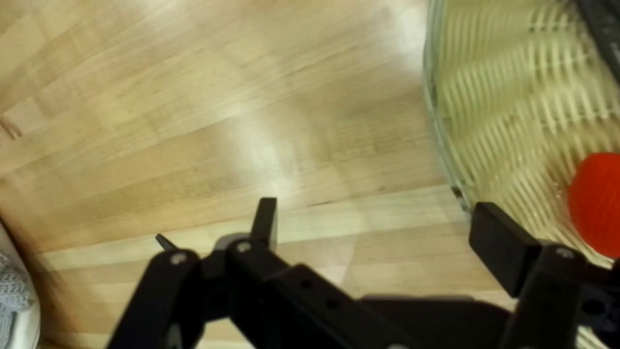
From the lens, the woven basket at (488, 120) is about 18.7 cm away.
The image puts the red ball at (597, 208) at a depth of 15.5 cm.
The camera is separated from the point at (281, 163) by 25.0 cm.
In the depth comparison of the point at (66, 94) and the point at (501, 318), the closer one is the point at (501, 318).
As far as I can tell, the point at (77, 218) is 38.3 cm from the camera.
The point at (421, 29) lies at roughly 18.2 cm from the camera.
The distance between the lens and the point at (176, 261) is 10.2 cm.
